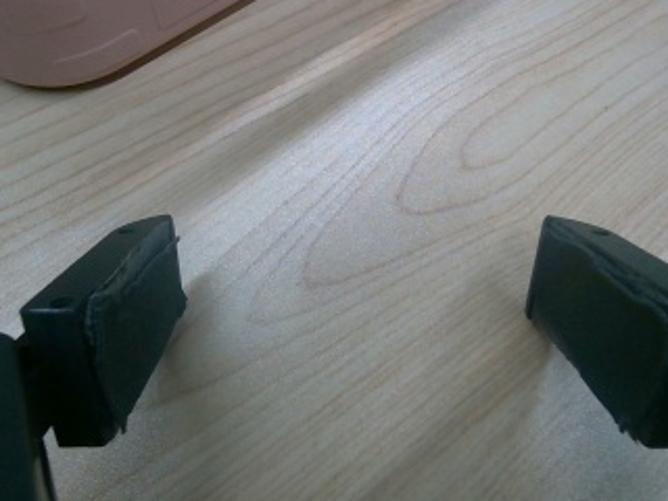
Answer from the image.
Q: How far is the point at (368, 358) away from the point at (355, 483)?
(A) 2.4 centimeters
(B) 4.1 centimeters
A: A
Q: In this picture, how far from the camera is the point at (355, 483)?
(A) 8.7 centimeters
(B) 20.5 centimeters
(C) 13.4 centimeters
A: A
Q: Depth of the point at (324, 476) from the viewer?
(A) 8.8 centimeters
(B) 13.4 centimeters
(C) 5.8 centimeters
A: A
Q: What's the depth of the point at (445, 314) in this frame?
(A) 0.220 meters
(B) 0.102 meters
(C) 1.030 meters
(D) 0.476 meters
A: B
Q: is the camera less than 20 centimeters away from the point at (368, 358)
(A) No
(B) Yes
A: B
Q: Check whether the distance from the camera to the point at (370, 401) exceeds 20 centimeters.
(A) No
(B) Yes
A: A
